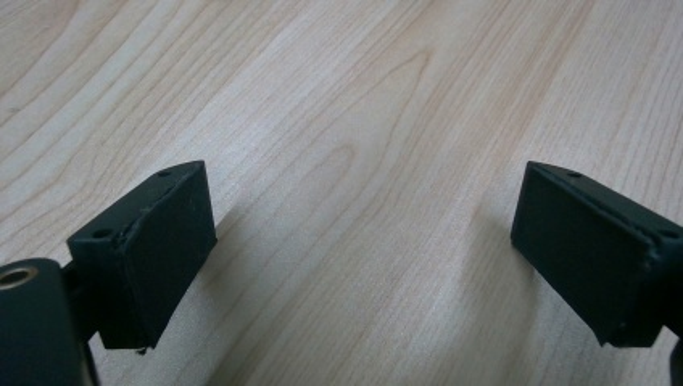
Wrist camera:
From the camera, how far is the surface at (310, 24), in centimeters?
13.0 cm.
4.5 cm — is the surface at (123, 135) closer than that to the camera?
No.
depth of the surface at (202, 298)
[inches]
3.6 in.
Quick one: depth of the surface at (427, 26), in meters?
0.130 m.
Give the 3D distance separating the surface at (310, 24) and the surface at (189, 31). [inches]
1.7 in.
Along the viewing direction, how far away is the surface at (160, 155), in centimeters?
10.8 cm.
